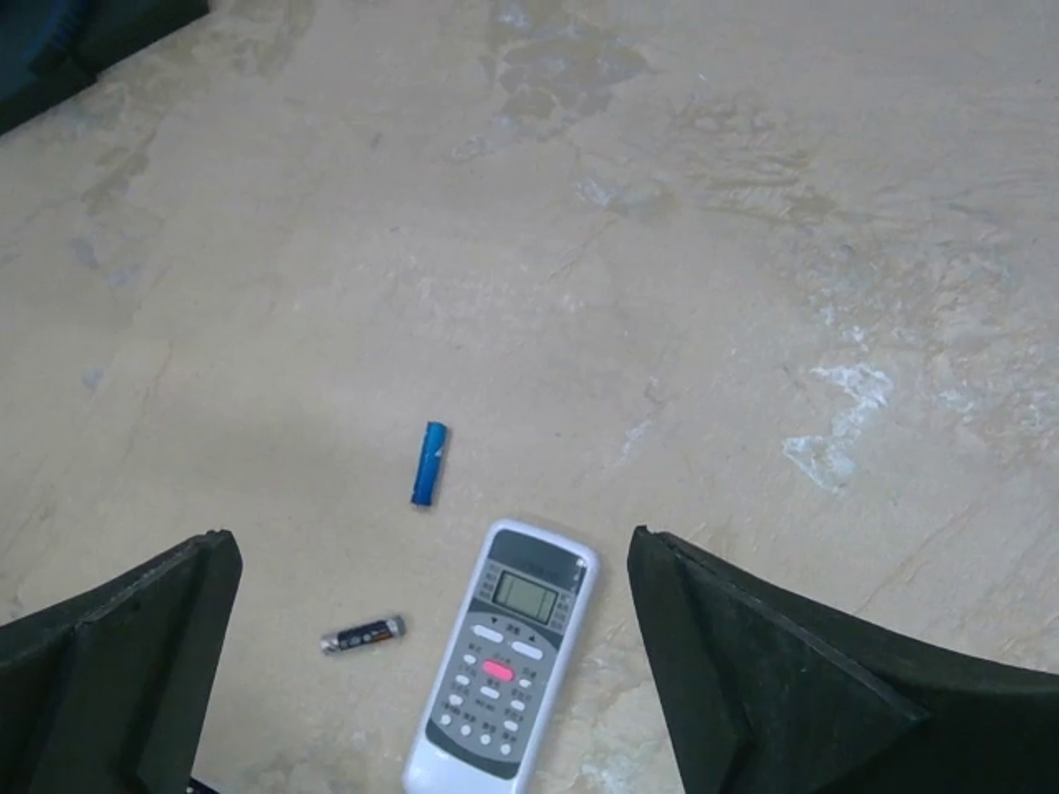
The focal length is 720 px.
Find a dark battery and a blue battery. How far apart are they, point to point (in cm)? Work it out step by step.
Dark battery: at (364, 634), depth ~ 35.3 cm
Blue battery: at (429, 462), depth ~ 36.4 cm
Gap in the image plane ~ 9.0 cm
Depth gap = 36.4 - 35.3 = 1.1 cm
Distance = sqrt(gap in the image plane**2 + depth gap**2) = sqrt(9.0**2 + 1.1**2) = 9.1 cm
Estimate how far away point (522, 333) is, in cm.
37.4
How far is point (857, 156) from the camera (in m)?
0.344
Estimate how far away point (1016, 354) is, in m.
0.303
